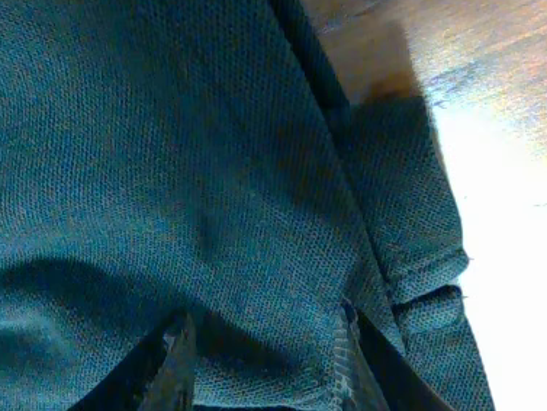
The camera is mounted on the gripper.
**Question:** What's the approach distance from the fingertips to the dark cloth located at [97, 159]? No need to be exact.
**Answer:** 15 mm

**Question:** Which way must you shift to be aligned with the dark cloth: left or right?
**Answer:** Left

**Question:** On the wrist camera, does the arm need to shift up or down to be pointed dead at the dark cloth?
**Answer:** Up

